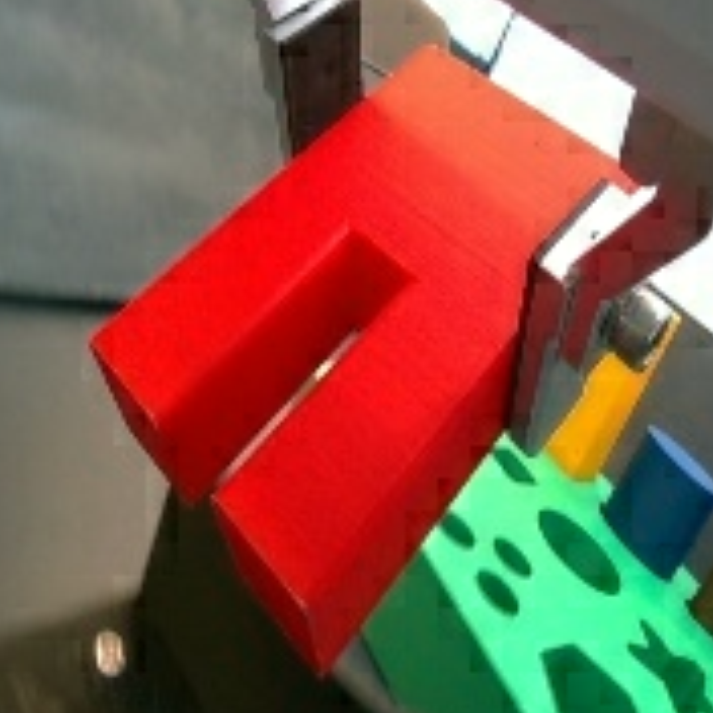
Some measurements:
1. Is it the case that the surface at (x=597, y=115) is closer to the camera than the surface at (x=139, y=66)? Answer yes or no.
No.
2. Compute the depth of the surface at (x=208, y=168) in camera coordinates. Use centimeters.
45.9 centimetres or so.
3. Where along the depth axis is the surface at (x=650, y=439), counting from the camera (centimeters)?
About 37.0 centimetres.
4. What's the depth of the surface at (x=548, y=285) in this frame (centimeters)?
Roughly 10.9 centimetres from the viewpoint.
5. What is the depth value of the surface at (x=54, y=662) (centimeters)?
Depth: 20.0 centimetres.
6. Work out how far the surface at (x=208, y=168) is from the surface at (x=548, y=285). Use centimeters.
Looks like 38.6 centimetres.
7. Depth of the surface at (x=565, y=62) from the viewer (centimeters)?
The camera is 231.4 centimetres from the surface at (x=565, y=62).
